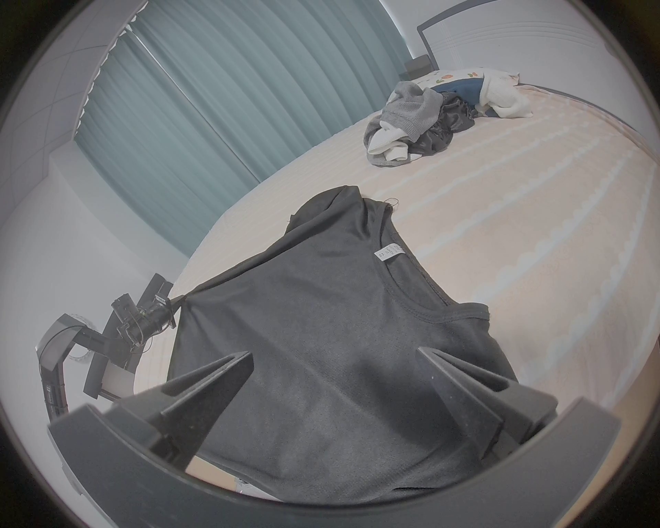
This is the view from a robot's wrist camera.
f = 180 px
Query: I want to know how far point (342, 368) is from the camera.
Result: Relative to the camera, point (342, 368) sits at a depth of 14.8 cm.
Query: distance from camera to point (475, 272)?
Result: The distance from the camera to point (475, 272) is 13.9 cm.
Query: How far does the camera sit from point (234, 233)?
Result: Looking through the camera, point (234, 233) is about 65.7 cm away.
